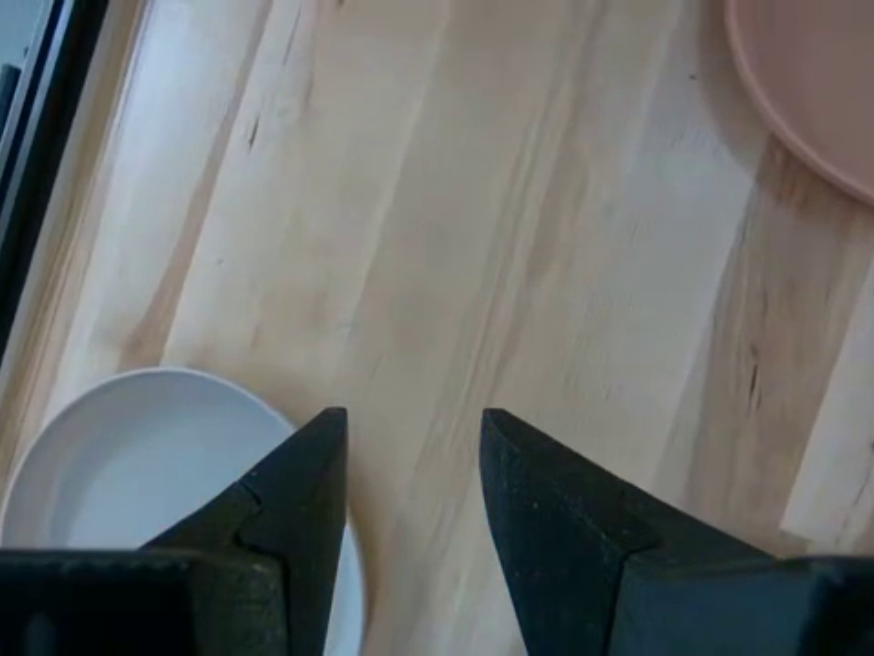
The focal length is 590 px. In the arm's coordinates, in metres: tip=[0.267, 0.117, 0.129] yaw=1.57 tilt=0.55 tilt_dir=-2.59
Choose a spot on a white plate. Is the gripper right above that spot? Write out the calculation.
White plate: pixel (168, 430)
Spot straight below the gripper: (499, 414)
Gap right in the image ~ -0.157 m
Gap up in the image ~ -0.009 m
Image right, in the arm's axes = (cos(yaw), sin(yaw)) = (cos(1.57), sin(1.57)) = (0.001, 1.000)
Image up, in the arm's axes = (-sin(yaw), cos(yaw)) = (-1.000, 0.001)
Move = gap right * image right + gap up * image up = -0.157 * (0.001, 1.000) + (-0.009) * (-1.000, 0.001) = (0.009, -0.157) m
New position = tip + move = (0.267, 0.117) + (0.009, -0.157) = (0.276, -0.040) m
Distance to move = sqrt(0.009**2 + (-0.157)**2) = 0.157 m
Lined up (within 0.02 m)? 0.157 >= 0.02, so no
